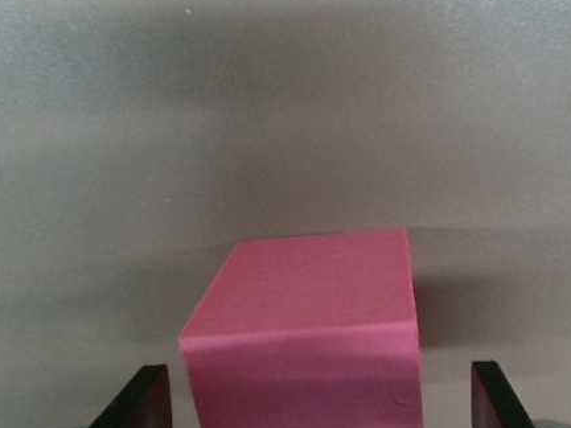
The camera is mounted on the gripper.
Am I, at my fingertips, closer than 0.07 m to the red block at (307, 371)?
yes
